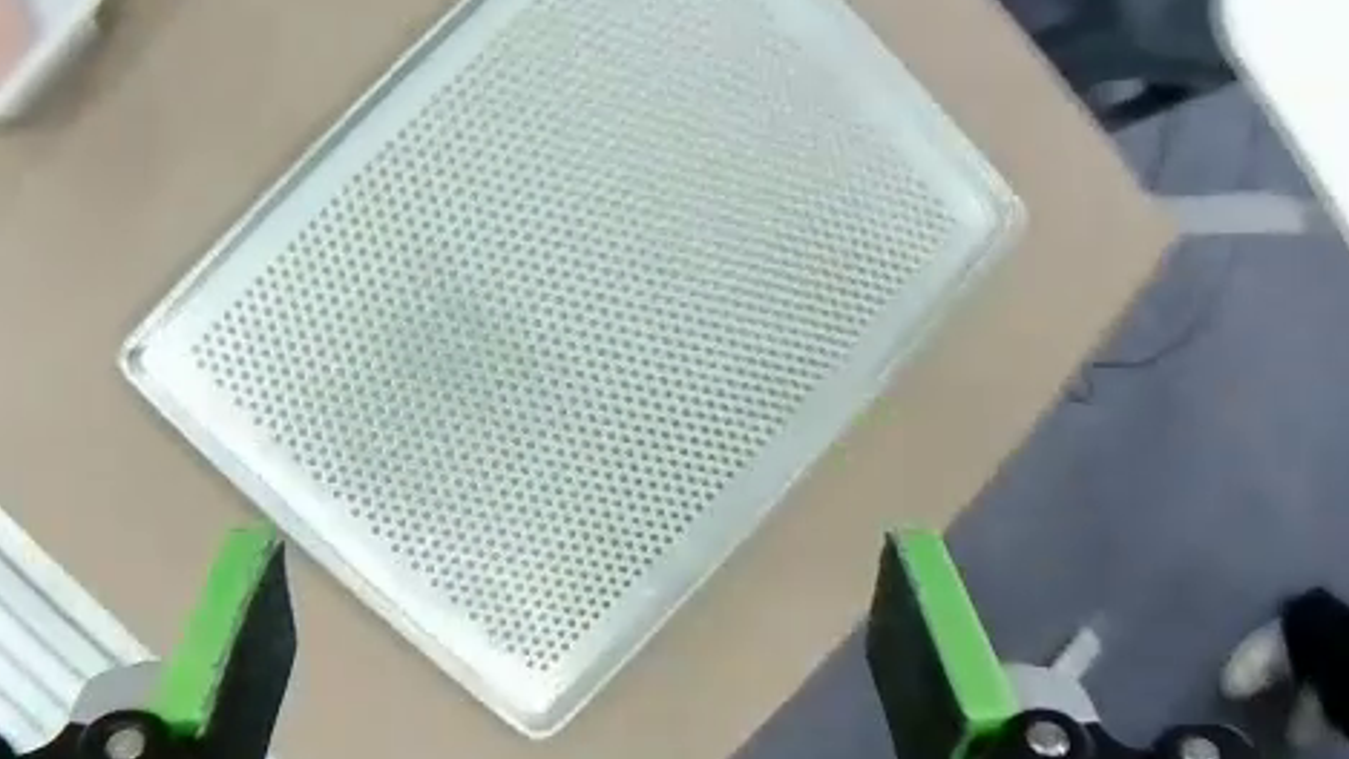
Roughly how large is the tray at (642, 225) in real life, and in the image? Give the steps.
Actual span ≈ 40.9 cm
Edge pixels: (318, 555), (855, 19)
Span in pixels = √((855 − 318)² + (555 − 19)²) = 759 px
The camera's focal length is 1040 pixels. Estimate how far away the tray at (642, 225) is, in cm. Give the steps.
Depth = focal length × actual span ÷ span in pixels = 1040 × 40.9 ÷ 759 = 56.0 cm
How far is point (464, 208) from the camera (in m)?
0.531
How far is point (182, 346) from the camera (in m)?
0.512
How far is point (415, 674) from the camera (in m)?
0.532
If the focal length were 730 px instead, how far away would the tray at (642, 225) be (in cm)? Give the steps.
Depth = focal length × actual span ÷ span in pixels = 730 × 40.9 ÷ 759 = 39.3 cm
